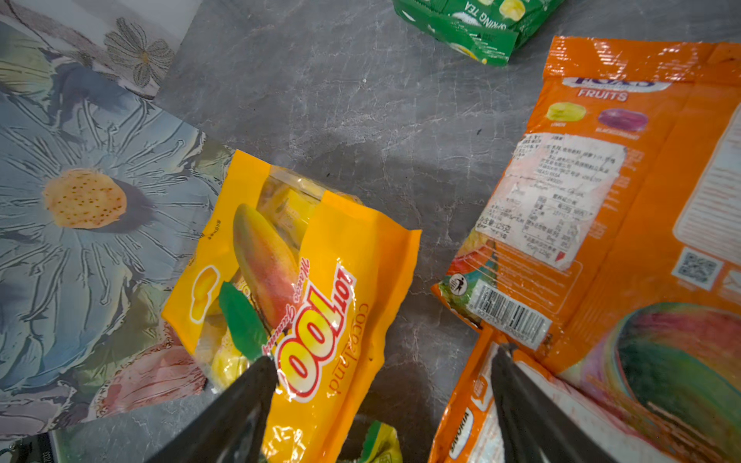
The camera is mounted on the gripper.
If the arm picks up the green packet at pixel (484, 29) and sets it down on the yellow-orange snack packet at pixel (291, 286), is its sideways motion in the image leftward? yes
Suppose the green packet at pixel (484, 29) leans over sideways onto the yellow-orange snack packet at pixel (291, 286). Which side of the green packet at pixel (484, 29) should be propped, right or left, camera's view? left
